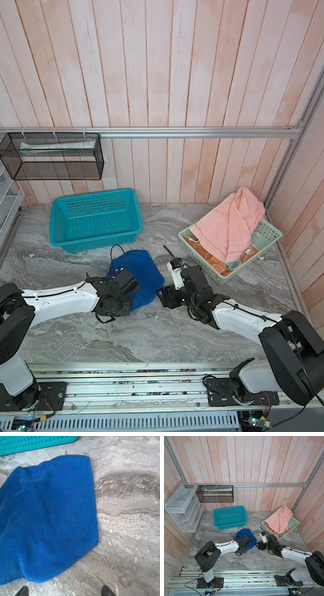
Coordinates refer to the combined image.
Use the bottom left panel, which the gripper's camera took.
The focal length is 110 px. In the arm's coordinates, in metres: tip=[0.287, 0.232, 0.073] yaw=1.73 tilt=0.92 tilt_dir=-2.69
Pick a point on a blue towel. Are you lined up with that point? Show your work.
Blue towel: pixel (40, 519)
Spot straight below the gripper: (79, 587)
Offset right in the picture ≈ -0.056 m
Offset up in the picture ≈ 0.098 m
Picture right, in the arm's axes = (cos(yaw), sin(yaw)) = (cos(1.73), sin(1.73)) = (-0.159, 0.987)
Picture up, in the arm's axes = (-sin(yaw), cos(yaw)) = (-0.987, -0.159)
Move = offset right · picture right + offset up · picture up = -0.056 · (-0.159, 0.987) + 0.098 · (-0.987, -0.159) = (-0.088, -0.071) m
Goal = tip + move = (0.287, 0.232) + (-0.088, -0.071) = (0.199, 0.161) m
Length of the move = √((-0.088)² + (-0.071)²) = 0.113 m
Lined up (within 0.02 m)? 0.113 ≥ 0.02, so no
